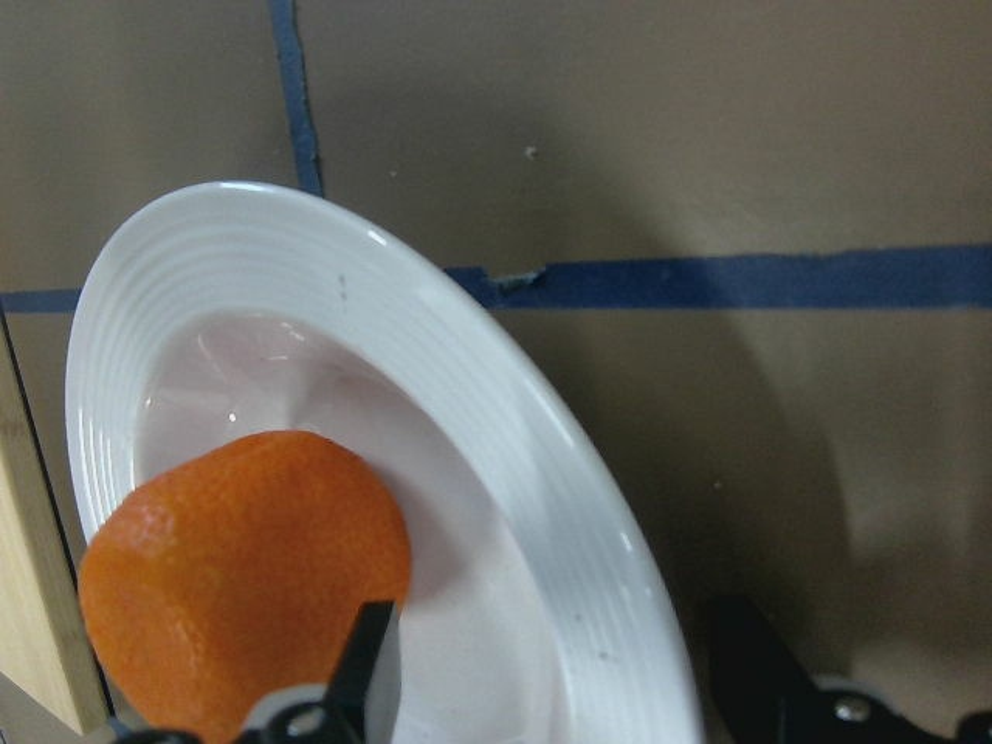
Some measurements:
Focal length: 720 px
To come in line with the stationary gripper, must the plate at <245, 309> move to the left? no
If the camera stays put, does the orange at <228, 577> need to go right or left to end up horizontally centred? right
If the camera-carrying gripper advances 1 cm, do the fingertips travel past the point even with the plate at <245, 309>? no
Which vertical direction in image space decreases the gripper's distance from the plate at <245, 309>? up
